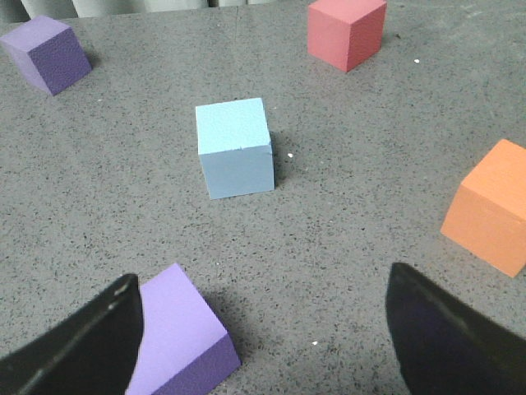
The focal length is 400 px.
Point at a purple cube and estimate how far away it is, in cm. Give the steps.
Position in the image: (44, 48)
Edges: (20, 70), (75, 36)
Size in pixels = sqrt((75 - 20)**2 + (70 - 36)**2) = 65 px
True size ~ 7.8 cm
Depth = focal length * true size / size in pixels = 400 * 7.8 / 65 = 48.0 cm
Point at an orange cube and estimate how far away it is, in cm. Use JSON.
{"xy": [485, 221], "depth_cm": 28.5}
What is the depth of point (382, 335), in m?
0.282
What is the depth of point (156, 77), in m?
0.493
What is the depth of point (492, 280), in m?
0.299
